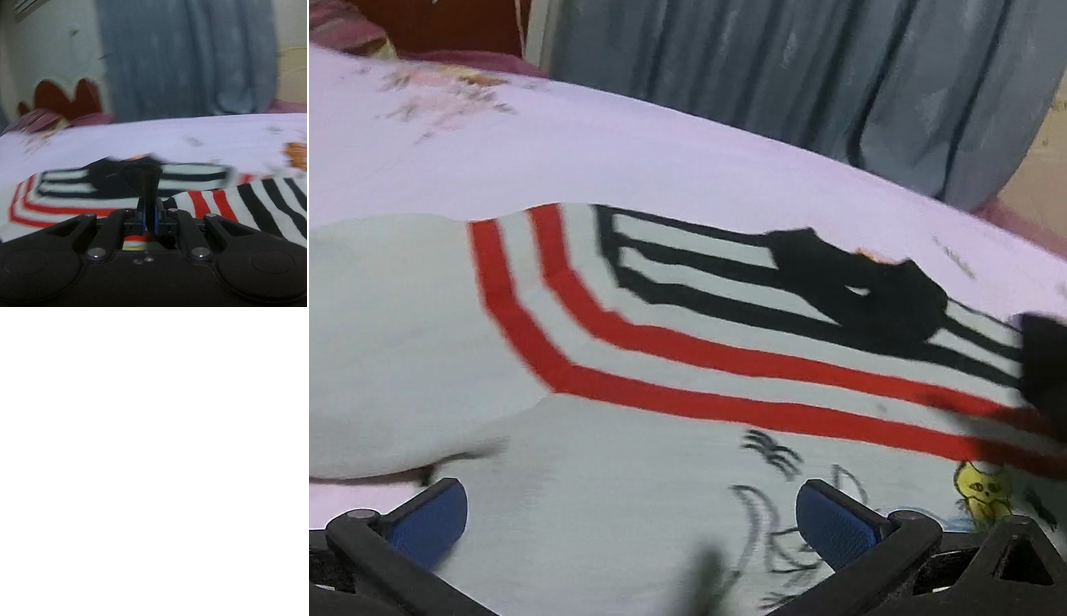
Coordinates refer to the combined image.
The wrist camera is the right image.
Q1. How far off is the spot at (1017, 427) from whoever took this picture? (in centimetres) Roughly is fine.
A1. 29

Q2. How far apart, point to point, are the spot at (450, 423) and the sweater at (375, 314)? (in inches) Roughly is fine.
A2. 3

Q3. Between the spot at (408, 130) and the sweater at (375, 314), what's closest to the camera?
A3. sweater at (375, 314)

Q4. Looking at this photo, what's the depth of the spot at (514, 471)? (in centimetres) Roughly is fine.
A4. 18

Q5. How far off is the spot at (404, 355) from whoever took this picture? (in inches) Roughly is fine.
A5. 8

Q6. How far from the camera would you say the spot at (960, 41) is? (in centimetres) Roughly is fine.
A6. 124

